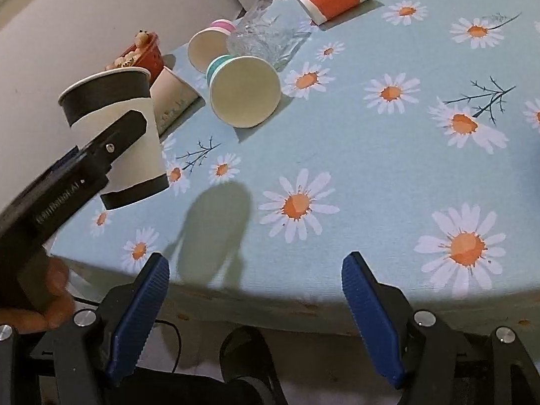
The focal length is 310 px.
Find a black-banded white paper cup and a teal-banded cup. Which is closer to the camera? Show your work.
Black-banded white paper cup: pixel (103, 97), depth ≈ 17.9 cm
Teal-banded cup: pixel (244, 86), depth ≈ 29.5 cm
Compare the depths: 17.9 < 29.5
Closer to the camera: black-banded white paper cup
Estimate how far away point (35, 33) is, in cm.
65.6
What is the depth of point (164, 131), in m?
0.43
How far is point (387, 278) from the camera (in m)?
0.17
